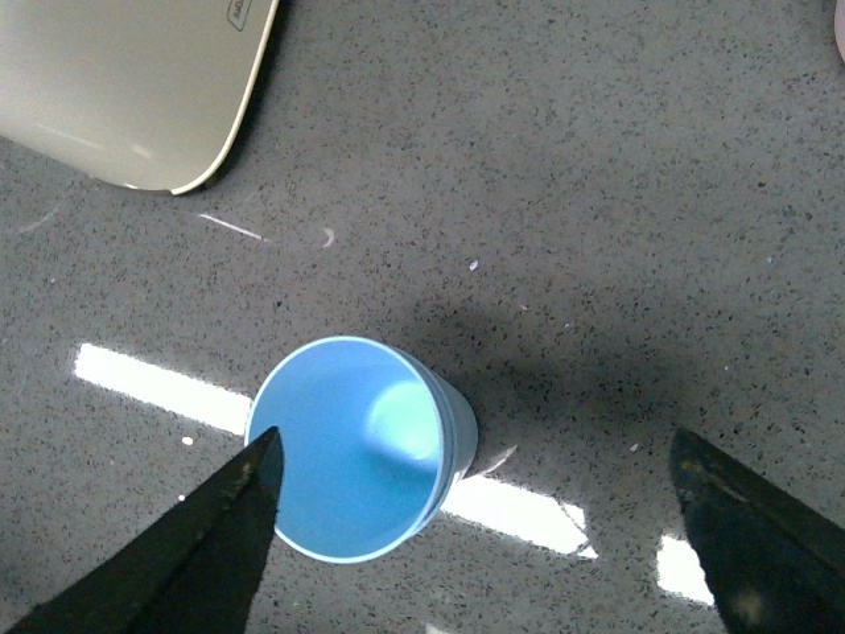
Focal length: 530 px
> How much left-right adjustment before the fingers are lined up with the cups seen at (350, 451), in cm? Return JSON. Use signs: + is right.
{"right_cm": -4}
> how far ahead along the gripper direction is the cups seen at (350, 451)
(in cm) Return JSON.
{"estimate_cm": 11}
